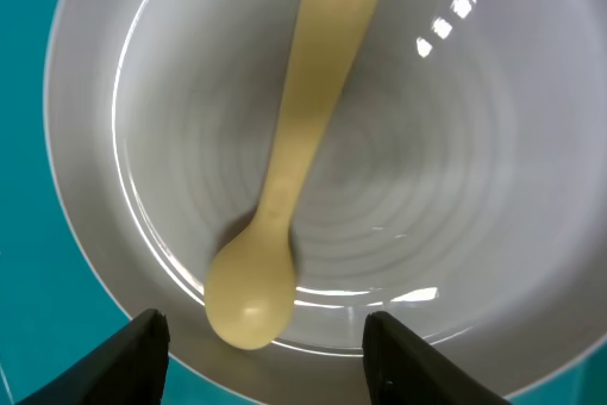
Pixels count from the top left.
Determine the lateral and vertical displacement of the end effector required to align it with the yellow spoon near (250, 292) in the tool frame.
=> It's 0.2 in left and 0.8 in down.
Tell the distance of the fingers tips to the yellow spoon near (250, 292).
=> The yellow spoon near (250, 292) is 1.8 in away.
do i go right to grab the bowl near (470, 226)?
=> yes
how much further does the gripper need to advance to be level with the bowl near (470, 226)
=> About 1.4 in, forward only.
